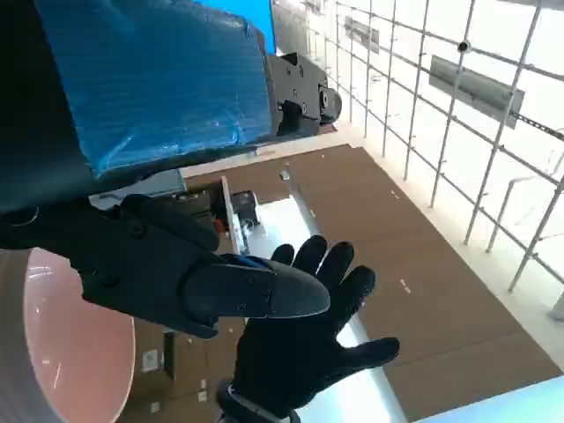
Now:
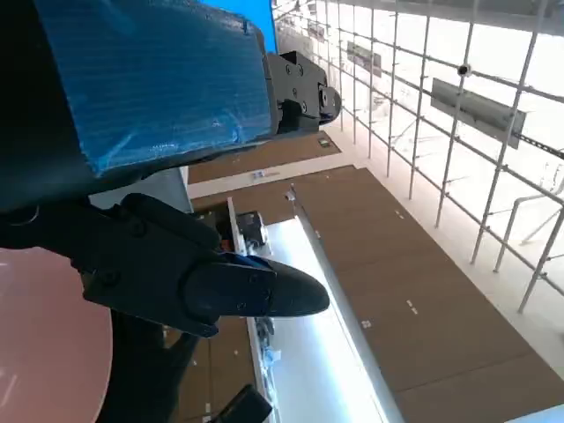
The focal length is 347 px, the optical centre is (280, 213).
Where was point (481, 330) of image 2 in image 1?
[472, 309]
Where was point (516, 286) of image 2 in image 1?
[508, 266]
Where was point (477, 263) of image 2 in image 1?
[470, 244]
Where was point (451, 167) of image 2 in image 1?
[447, 147]
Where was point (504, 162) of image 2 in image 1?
[501, 142]
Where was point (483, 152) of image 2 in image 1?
[480, 131]
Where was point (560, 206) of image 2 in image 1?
[554, 187]
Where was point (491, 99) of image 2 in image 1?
[490, 77]
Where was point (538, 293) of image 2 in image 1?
[528, 272]
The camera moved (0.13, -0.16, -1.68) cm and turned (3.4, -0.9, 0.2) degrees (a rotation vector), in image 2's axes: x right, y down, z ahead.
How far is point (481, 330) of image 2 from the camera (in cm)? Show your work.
Match in image 1: (472, 309)
Lens distortion: small
With the camera's turn undone = (472, 309) rotated by (-3.4, 0.9, -0.2) degrees = (483, 332)
Parallax in x = 483 − 481 = 2 px, too small to triangulate
Depth ≈ 228.0 cm
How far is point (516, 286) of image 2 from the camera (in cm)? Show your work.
Match in image 1: (508, 266)
Lens distortion: small
With the camera's turn undone = (508, 266) rotated by (-3.4, 0.9, -0.2) degrees = (519, 287)
Parallax in x = 519 − 516 = 3 px, too small to triangulate
Depth ≈ 268.9 cm
